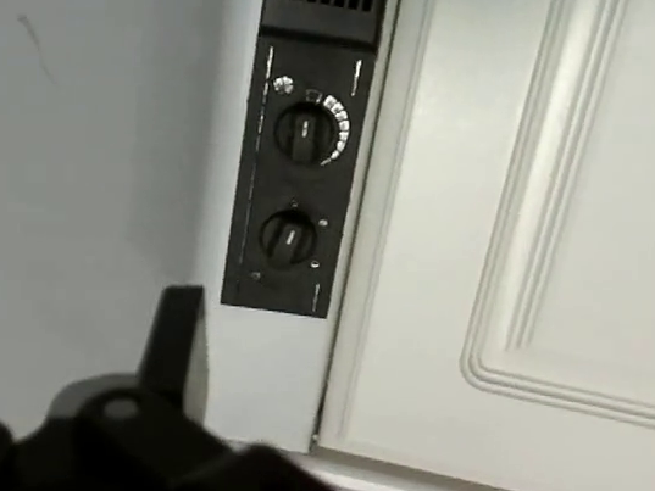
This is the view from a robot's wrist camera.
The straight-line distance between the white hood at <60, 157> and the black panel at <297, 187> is 4.8 in.
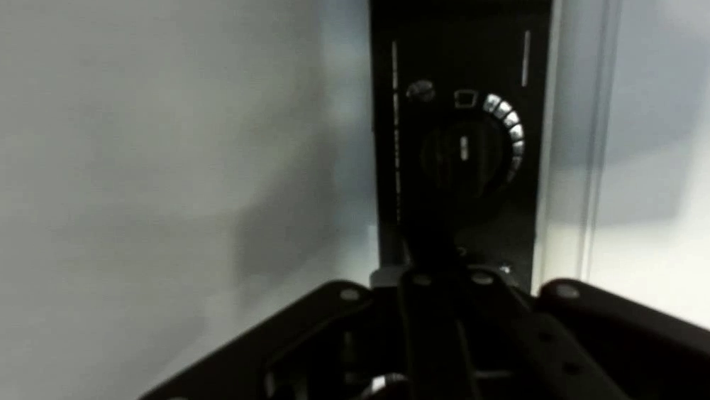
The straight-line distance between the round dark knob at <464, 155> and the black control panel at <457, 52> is 1.2 in.
